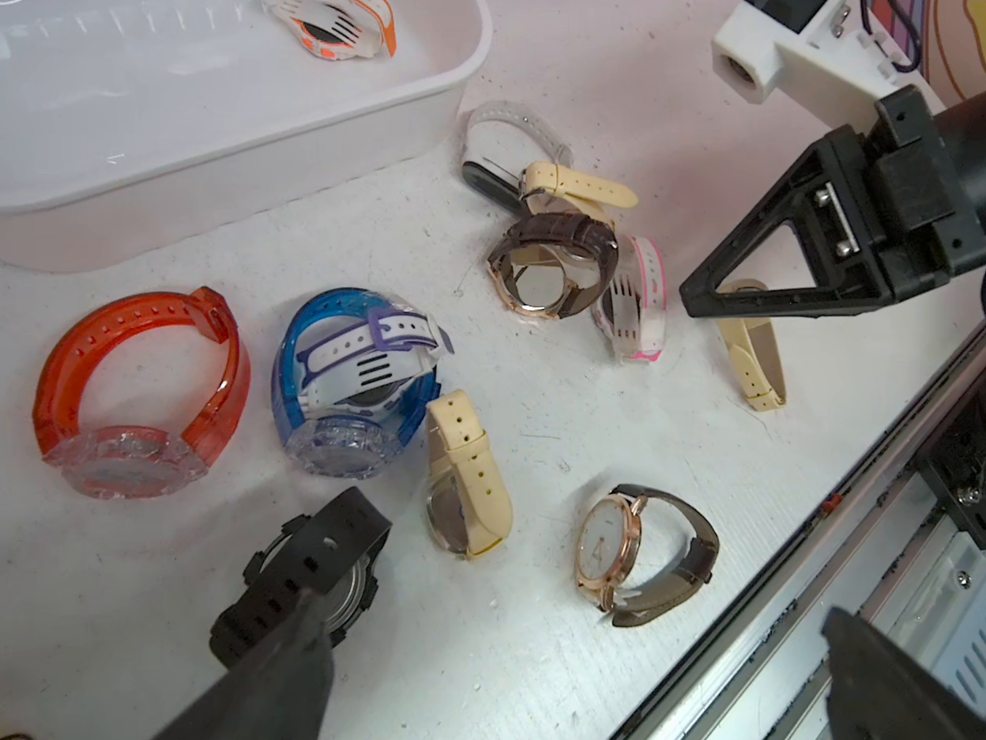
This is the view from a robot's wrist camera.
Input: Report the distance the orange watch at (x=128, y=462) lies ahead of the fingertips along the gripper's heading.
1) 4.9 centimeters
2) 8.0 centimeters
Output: 2)
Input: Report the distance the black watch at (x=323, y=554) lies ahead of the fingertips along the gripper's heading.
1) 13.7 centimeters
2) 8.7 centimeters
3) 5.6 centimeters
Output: 3)
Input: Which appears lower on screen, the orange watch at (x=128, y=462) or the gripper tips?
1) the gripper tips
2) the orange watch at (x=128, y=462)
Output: 1)
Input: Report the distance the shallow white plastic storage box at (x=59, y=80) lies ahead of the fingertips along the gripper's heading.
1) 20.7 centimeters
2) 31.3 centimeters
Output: 1)
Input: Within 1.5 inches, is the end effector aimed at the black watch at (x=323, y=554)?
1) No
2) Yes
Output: 1)
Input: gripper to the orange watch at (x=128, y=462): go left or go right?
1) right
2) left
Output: 2)
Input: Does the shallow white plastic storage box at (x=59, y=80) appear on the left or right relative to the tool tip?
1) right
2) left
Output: 2)
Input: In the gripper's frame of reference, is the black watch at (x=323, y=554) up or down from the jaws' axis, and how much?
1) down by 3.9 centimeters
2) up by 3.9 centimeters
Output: 1)
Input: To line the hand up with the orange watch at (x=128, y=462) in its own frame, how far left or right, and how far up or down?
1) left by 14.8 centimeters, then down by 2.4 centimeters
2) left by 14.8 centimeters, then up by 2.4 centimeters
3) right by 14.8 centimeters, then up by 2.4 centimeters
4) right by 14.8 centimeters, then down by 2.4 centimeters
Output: 1)
